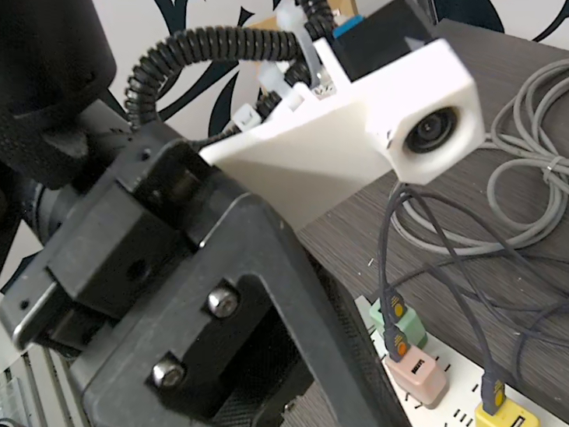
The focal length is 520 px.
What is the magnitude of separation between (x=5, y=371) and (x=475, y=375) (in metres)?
0.63

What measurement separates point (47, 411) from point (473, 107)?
654mm

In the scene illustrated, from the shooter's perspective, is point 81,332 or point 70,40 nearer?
point 81,332

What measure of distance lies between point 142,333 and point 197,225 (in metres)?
0.03

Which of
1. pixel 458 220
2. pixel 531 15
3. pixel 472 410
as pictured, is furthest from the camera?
pixel 531 15

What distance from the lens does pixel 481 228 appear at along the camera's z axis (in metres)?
0.53

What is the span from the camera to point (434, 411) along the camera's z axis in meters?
0.41

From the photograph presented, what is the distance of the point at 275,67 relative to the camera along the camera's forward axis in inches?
7.36

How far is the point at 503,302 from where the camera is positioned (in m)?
0.47

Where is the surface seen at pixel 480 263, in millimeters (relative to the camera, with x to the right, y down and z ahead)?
(200, 49, 510)

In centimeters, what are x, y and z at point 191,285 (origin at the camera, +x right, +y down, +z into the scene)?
(-2.3, 1.7, 13.4)

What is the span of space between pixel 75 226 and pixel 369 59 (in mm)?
96

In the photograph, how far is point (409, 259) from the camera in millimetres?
555

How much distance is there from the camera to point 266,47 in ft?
0.60

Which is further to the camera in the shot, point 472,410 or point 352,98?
point 472,410

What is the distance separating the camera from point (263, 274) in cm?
13.0

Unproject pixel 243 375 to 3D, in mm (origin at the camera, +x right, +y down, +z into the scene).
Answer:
(-11, 43, 146)

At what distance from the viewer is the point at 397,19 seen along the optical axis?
6.53 inches

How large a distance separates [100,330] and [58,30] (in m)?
0.09

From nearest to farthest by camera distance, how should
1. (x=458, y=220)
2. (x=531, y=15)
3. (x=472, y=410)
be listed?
(x=472, y=410)
(x=458, y=220)
(x=531, y=15)

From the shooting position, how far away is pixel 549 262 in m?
0.48

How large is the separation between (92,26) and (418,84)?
0.11m

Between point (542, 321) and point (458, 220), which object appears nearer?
point (542, 321)
